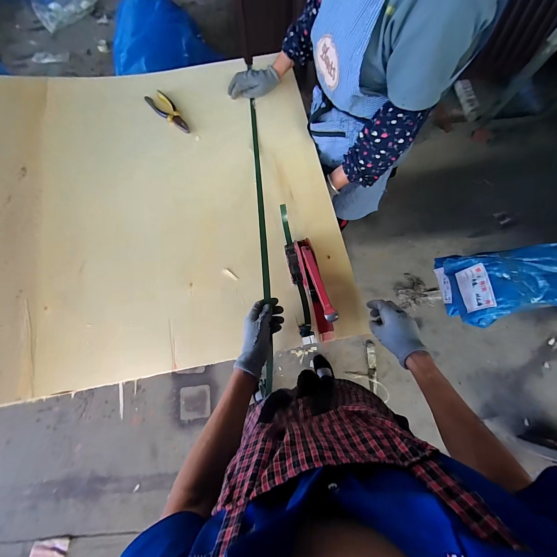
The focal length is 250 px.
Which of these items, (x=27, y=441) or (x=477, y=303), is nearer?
(x=477, y=303)

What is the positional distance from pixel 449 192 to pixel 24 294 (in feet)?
7.452

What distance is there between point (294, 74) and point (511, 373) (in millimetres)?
1896

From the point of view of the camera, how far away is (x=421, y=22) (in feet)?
1.440

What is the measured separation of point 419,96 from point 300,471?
68.1 cm

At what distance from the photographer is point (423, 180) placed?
1769 mm

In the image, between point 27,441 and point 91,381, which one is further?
point 27,441

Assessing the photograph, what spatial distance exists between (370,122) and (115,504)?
6.447 feet

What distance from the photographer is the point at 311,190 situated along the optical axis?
2.393 ft

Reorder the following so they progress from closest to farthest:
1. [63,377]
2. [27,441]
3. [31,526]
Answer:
[63,377]
[31,526]
[27,441]

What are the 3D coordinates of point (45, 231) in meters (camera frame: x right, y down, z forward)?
(-0.647, -0.130, 0.696)

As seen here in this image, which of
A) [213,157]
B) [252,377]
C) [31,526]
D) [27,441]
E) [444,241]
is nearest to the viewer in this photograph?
[252,377]

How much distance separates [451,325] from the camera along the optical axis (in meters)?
1.515

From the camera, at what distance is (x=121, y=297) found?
0.673m

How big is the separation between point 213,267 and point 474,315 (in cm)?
90.4

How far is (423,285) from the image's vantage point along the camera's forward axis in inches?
62.15

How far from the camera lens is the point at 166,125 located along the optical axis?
81.2 centimetres

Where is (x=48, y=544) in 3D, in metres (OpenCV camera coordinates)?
(-1.096, 1.269, 1.195)

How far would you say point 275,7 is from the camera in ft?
5.270

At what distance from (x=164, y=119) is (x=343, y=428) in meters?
0.976

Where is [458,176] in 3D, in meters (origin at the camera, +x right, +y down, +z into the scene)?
(1.272, -0.725, 1.774)

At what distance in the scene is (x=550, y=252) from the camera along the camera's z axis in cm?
88.4

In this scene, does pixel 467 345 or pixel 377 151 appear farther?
pixel 467 345
